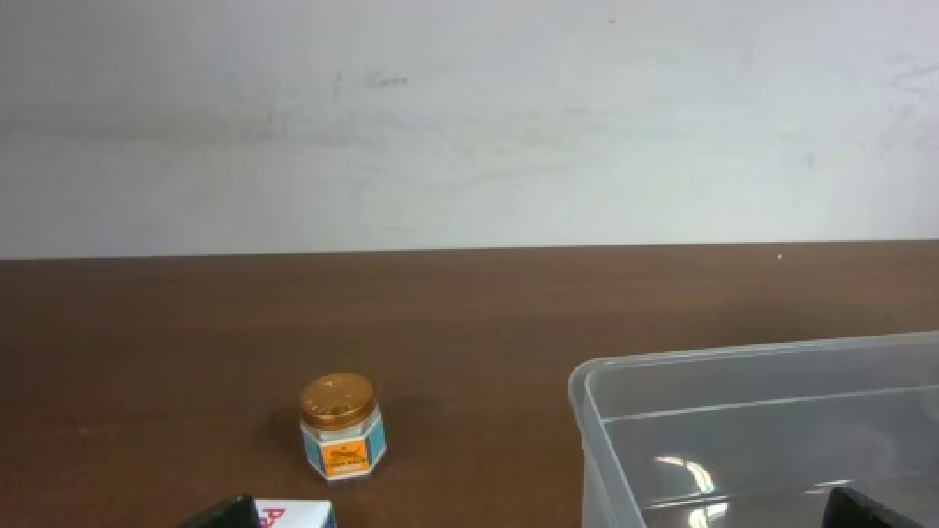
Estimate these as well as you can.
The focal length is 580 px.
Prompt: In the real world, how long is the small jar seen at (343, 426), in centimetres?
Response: approximately 5.8 cm

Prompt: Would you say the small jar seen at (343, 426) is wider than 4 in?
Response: no

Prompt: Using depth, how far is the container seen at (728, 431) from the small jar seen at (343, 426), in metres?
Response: approximately 0.203 m

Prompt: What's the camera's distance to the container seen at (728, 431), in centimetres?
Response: approximately 29.6 cm

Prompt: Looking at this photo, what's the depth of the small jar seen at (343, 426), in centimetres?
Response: approximately 30.5 cm

